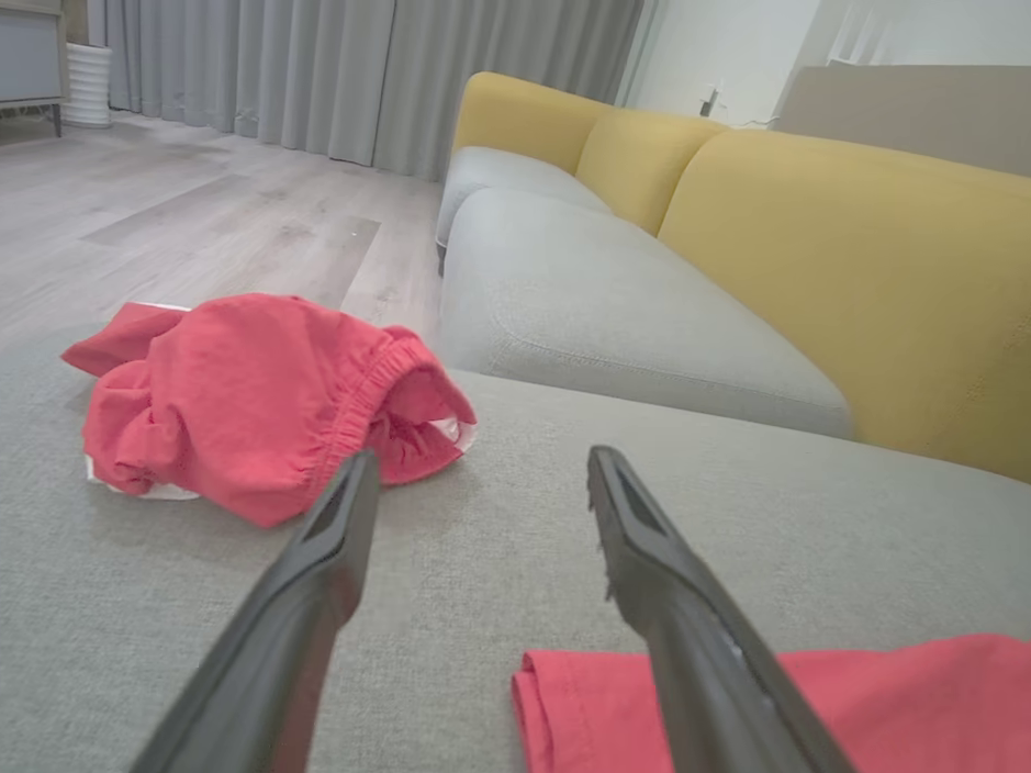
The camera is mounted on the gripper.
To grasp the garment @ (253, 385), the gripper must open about 108 mm.
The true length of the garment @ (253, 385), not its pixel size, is 181 mm.
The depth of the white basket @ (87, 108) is 2542 mm.
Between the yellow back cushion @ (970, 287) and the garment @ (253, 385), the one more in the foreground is the garment.
